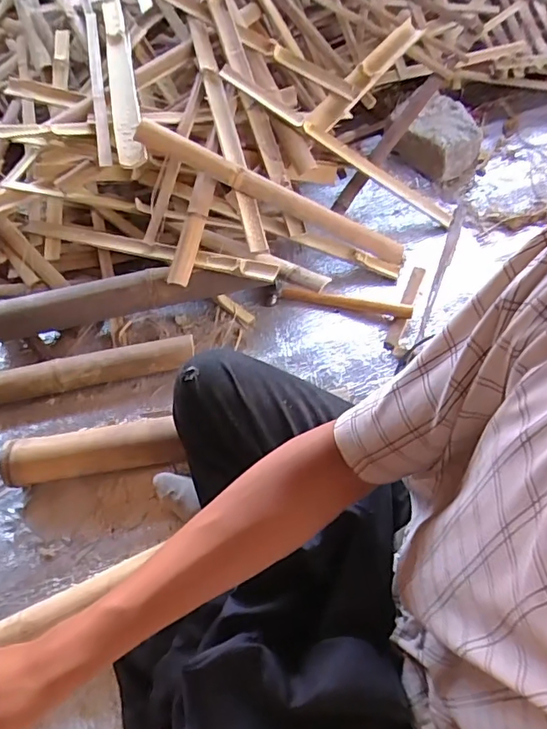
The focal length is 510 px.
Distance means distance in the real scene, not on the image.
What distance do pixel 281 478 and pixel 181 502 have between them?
31.9 centimetres

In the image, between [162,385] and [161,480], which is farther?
[162,385]

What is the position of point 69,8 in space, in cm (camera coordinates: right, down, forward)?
(-42.7, -74.4, 106.8)

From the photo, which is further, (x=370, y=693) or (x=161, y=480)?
(x=161, y=480)

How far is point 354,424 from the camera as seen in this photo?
0.416 meters

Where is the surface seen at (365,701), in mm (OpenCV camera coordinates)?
(83, 303, 458)

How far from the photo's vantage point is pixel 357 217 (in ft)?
3.420

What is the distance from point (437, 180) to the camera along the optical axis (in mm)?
1069

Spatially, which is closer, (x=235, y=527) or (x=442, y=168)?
(x=235, y=527)

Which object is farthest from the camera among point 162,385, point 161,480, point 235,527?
point 162,385

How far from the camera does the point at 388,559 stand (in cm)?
55.6

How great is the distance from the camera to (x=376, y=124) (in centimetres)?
119.6

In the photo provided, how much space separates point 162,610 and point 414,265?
763 millimetres

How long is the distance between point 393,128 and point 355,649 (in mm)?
925

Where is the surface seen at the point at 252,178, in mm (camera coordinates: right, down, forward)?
(-37, -325, 892)

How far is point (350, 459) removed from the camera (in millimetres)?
416

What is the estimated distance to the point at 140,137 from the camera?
852 mm

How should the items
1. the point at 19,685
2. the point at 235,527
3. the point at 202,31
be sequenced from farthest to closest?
the point at 202,31, the point at 235,527, the point at 19,685

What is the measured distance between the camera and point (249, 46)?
3.274 feet

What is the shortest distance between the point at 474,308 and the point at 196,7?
947 millimetres

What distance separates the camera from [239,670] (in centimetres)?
47.2

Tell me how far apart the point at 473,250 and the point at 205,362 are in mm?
608

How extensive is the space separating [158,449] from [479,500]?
55.0 centimetres
